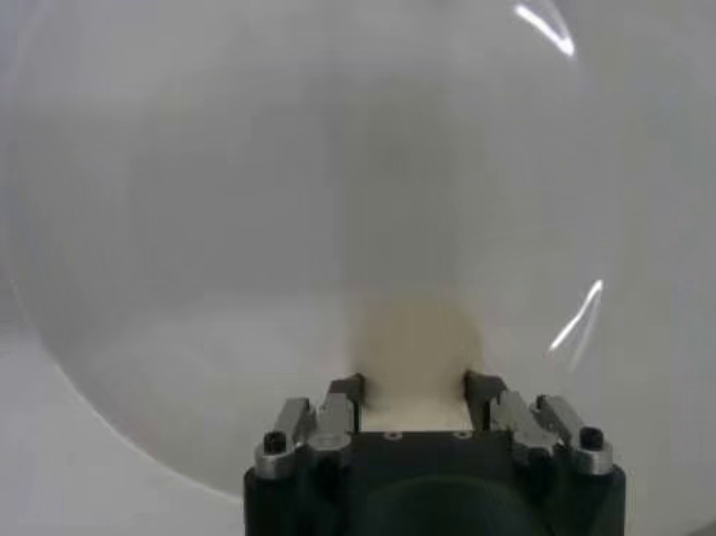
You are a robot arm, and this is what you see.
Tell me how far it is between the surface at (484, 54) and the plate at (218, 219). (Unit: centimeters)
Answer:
17.1
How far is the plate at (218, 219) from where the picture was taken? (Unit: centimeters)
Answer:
23.8
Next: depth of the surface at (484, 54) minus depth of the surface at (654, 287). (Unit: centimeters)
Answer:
-4.1
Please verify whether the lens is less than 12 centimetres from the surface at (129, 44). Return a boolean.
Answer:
False
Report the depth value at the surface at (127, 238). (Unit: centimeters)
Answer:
23.0
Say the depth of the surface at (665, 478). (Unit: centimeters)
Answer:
31.6
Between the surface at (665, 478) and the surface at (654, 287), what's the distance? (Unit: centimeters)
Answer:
13.6
